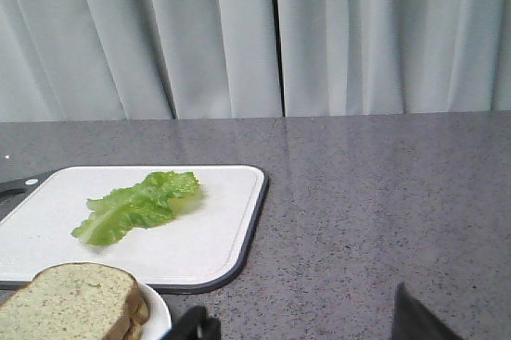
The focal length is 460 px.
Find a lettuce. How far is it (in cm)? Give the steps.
Pixel: (141, 205)
Edges: (71, 232), (198, 182)
Size in the image = sqrt((198 - 71)^2 + (232 - 182)^2) = 136 px
Real size: about 14.8 cm
Depth = focal length * real size / size in the image = 460 * 14.8 / 136 = 50.1 cm
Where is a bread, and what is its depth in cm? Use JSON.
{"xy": [67, 322], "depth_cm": 35.4}
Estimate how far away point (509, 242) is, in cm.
46.7
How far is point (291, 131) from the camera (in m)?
0.733
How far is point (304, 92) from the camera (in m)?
0.761
